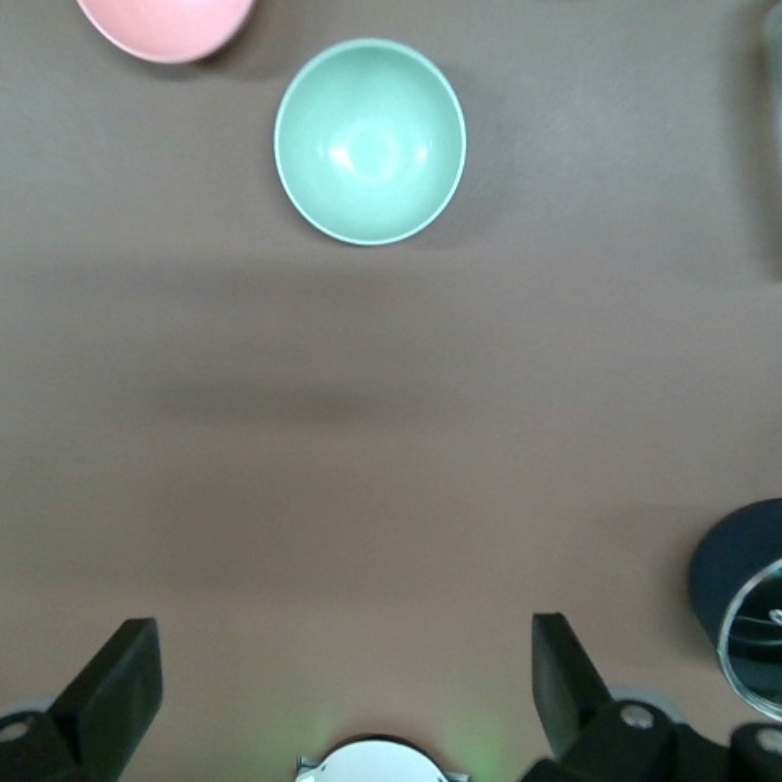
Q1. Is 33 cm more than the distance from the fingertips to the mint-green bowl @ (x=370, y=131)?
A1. nope

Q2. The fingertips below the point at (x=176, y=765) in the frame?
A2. nope

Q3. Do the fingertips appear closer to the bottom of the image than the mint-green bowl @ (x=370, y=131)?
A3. yep

